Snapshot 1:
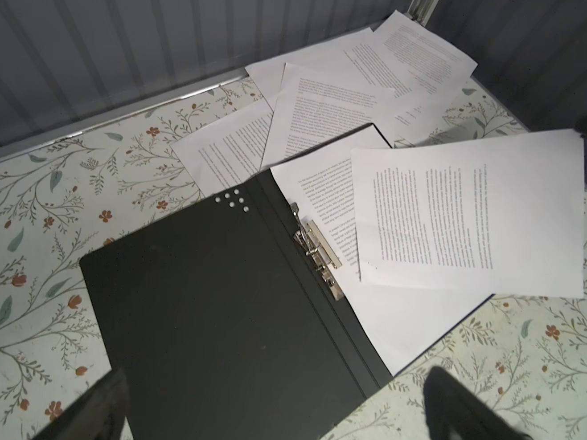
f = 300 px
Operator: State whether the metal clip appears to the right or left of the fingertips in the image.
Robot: right
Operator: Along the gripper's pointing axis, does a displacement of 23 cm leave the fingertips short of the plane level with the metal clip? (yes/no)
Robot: yes
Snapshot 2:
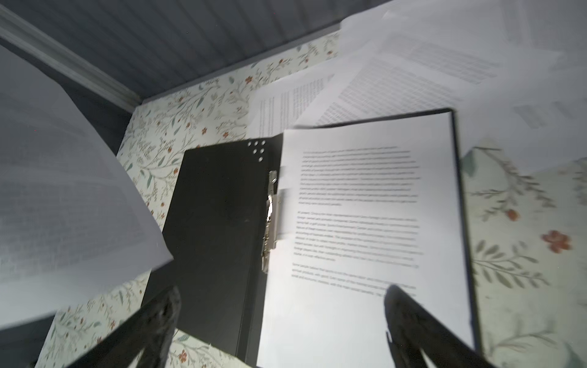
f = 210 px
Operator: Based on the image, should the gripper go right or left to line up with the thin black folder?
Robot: left
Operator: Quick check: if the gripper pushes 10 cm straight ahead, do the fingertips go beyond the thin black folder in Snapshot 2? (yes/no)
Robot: no
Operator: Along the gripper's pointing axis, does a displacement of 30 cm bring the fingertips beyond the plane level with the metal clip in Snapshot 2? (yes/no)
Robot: yes
